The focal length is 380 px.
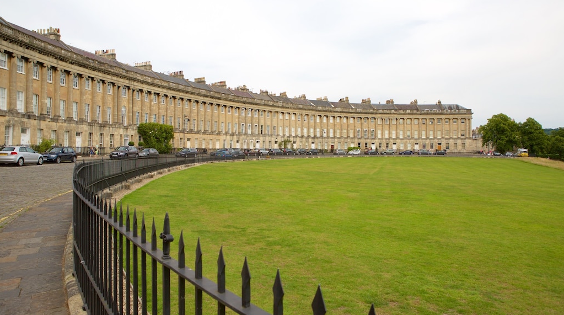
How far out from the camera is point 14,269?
6.04 meters

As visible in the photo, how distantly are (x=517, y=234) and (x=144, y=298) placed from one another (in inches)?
379

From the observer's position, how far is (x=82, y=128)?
50844mm

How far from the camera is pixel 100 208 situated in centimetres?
402

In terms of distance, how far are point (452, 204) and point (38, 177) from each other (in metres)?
20.6

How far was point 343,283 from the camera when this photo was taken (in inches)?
234

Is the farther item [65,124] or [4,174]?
[65,124]

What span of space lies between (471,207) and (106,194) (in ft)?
43.5

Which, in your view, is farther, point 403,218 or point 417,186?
point 417,186

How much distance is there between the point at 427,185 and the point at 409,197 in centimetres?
646

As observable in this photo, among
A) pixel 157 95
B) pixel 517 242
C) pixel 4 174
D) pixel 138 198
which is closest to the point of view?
pixel 517 242

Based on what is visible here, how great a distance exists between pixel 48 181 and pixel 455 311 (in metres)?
19.6

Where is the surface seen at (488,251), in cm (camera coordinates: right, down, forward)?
(434, 197, 798)

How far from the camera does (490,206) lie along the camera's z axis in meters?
14.3

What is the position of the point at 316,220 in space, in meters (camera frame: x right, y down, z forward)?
(1.00, 1.80, 10.85)

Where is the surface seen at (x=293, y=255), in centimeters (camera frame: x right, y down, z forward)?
(23, 190, 736)

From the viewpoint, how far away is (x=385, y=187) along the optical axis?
2035 centimetres

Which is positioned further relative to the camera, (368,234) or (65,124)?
(65,124)

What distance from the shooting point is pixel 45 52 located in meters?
44.6

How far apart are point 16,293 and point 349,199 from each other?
12071 millimetres

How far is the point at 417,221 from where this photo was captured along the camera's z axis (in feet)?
36.0

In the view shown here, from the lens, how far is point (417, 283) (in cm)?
601

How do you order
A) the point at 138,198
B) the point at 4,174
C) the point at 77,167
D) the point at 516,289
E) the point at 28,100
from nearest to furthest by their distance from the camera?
1. the point at 516,289
2. the point at 77,167
3. the point at 138,198
4. the point at 4,174
5. the point at 28,100
